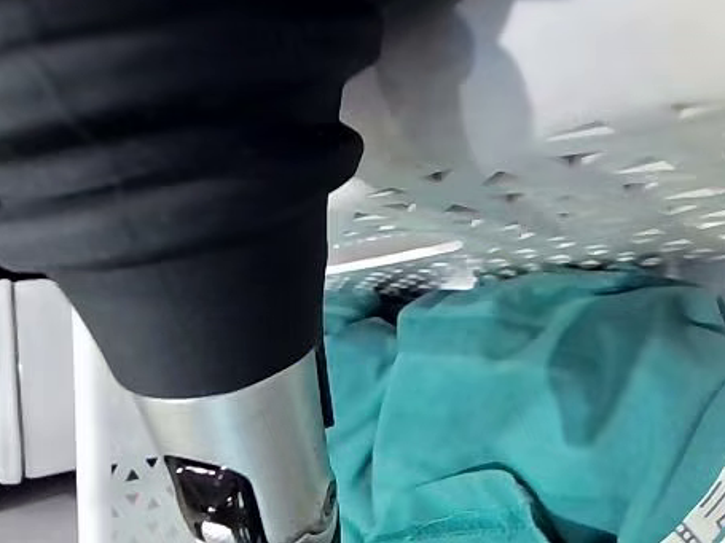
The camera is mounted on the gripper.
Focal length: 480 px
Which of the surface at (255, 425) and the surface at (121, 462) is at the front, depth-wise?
surface at (255, 425)

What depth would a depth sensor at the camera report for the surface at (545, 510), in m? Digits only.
0.179

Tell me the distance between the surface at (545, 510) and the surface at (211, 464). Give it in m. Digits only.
0.156

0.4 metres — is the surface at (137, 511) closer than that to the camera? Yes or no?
Yes.

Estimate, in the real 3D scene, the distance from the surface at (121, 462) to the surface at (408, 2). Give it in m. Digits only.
0.196

